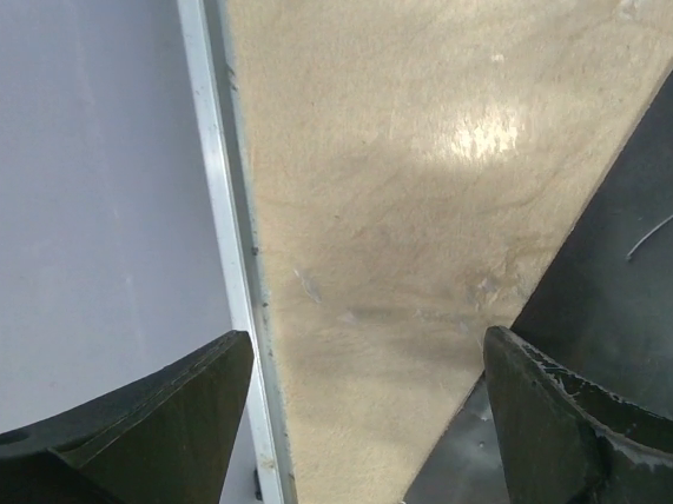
> What's the camera depth reading for the spot at (x=648, y=417)? Roughly is fine.
~3 inches
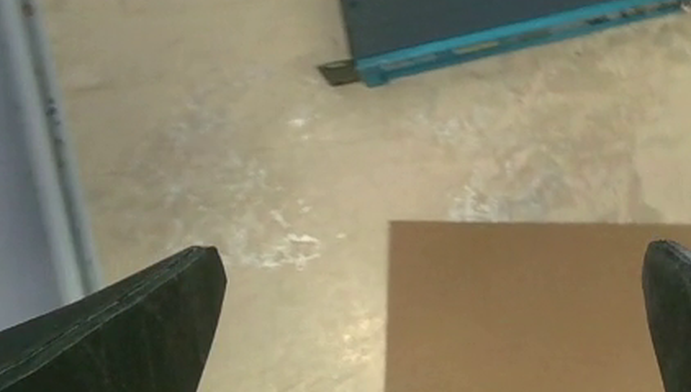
> What's the camera depth reading for the spot at (x=179, y=237)? Roughly is fine.
~16 inches
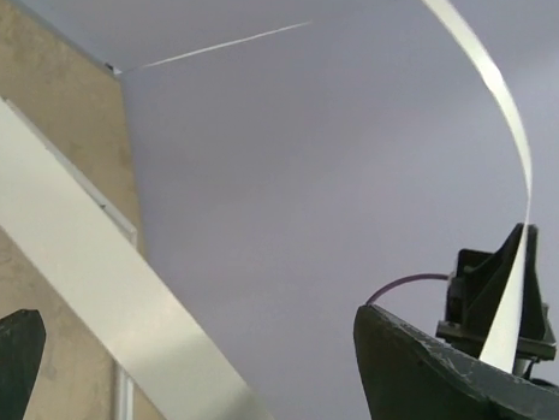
> What's the camera depth reading for the spot at (x=379, y=374)? Roughly is fine.
~5 inches
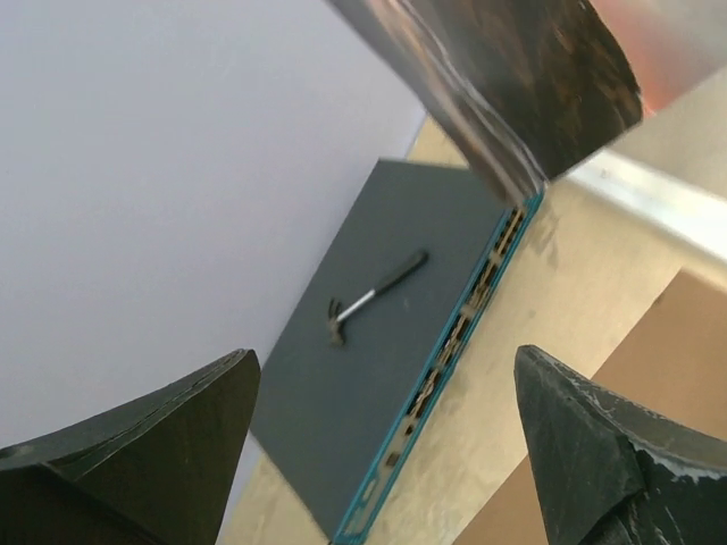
> What's the camera depth reading for the spot at (x=88, y=410)? Roughly is fine.
~24 inches
